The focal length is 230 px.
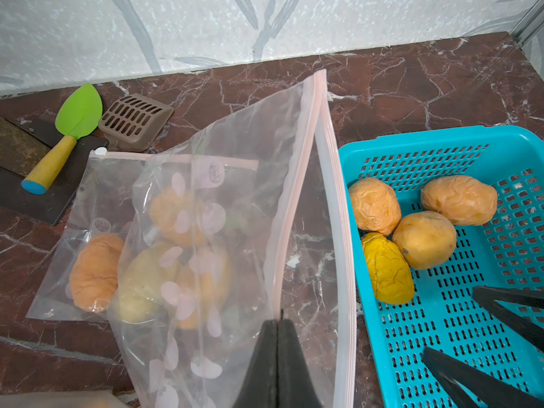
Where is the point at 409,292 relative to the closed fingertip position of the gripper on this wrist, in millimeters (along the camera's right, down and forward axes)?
(161, 49, 173)

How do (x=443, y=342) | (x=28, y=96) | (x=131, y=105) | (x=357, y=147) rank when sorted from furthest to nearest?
(x=28, y=96)
(x=131, y=105)
(x=443, y=342)
(x=357, y=147)

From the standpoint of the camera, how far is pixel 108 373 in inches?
11.13

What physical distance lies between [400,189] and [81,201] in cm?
46.0

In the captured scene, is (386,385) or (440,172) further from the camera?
(440,172)

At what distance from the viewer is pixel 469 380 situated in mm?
149

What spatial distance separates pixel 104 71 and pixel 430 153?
582 millimetres

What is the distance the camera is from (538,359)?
0.888 ft

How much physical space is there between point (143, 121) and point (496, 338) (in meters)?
0.583

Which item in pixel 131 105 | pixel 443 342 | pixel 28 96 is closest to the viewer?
pixel 443 342

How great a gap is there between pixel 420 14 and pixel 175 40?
0.486 m

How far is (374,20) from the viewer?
0.448m

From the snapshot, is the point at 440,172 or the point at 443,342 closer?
the point at 443,342

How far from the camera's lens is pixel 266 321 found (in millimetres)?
92

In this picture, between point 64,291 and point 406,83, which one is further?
point 406,83

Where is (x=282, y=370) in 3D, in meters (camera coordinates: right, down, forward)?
(0.003, 0.047, 0.068)

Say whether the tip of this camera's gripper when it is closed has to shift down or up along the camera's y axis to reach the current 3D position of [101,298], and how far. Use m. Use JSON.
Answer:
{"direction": "down", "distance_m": 0.046}

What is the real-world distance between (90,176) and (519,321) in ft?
1.733

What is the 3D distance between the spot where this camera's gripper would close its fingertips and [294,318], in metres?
0.139

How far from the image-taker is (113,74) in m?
0.458

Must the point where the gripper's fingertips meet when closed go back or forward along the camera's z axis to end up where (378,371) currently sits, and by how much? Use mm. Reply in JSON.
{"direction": "forward", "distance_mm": 96}

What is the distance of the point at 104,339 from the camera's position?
11.62 inches

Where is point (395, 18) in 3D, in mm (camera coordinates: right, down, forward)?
(250, -350, 452)

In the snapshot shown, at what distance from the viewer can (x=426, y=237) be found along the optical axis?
0.272 m

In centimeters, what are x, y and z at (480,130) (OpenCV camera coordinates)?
(25.7, -8.4, 27.3)

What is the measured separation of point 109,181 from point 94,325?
0.613 ft

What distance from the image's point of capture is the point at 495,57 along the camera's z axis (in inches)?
18.05
